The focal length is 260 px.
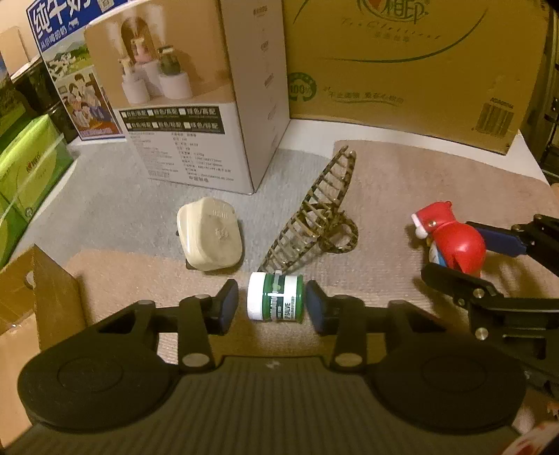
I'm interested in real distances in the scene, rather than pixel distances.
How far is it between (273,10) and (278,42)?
0.036 meters

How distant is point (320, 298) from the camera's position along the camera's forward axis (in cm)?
10.9

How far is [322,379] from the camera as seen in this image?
5.3 cm

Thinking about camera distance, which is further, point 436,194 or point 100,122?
point 100,122

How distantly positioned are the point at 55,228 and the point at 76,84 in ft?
0.673

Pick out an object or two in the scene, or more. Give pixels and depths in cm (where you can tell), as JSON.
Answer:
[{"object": "beige mat", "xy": [384, 196], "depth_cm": 22.3}, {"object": "open cardboard box", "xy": [38, 298]}, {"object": "cream plastic plug", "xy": [210, 238], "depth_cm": 16.9}, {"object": "small green salve jar", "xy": [276, 298], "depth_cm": 14.7}]

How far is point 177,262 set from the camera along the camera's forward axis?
0.198m

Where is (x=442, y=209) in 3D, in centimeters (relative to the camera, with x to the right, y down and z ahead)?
(12.7, -0.8, 16.4)

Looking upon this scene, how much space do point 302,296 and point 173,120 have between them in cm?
16.2

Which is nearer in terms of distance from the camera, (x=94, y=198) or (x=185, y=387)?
(x=185, y=387)

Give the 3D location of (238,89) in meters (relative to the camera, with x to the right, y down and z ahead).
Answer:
(-0.023, -0.090, 0.162)

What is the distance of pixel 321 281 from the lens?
0.591ft

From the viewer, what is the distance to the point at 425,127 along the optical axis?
0.879 feet

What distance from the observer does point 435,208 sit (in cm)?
16.9

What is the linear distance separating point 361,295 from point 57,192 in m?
0.394

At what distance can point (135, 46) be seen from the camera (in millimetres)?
135

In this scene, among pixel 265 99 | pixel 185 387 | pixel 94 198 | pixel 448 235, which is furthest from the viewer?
pixel 94 198

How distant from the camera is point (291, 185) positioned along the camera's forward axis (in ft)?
0.783
